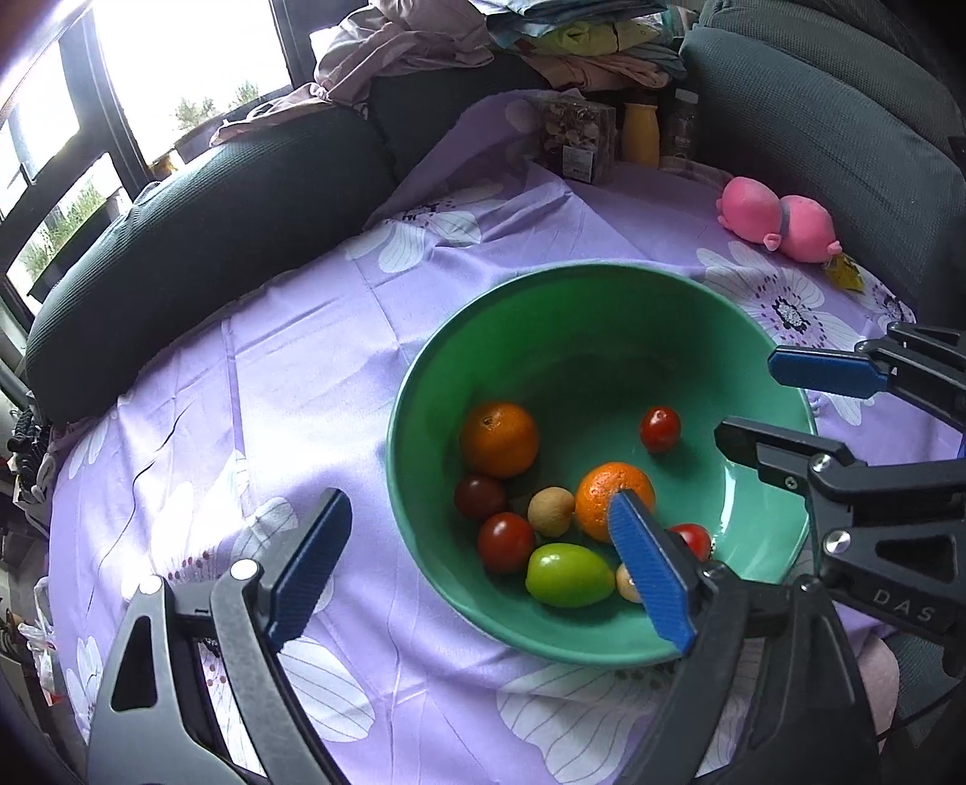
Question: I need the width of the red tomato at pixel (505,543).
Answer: approximately 2.9 cm

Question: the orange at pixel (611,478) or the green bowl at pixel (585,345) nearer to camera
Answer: the orange

